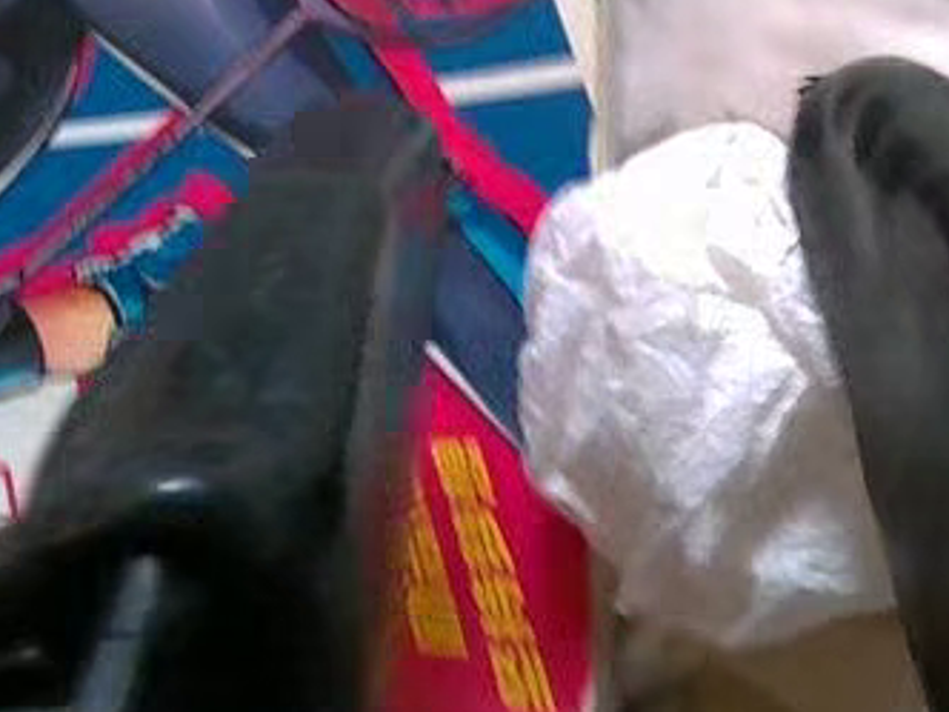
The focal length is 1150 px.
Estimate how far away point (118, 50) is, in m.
0.136
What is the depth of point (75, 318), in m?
0.133
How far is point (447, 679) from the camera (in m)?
0.113
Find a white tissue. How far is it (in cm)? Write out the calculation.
Position in the image: (681, 393)
Edge pixels: (622, 166), (739, 647)
Size in pixels = √((739 - 622)² + (647 - 166)²) = 495 px
Real size ≈ 4.5 cm
Distance from the camera = focal length × real size / size in pixels = 1150 × 4.5 / 495 = 10.5 cm
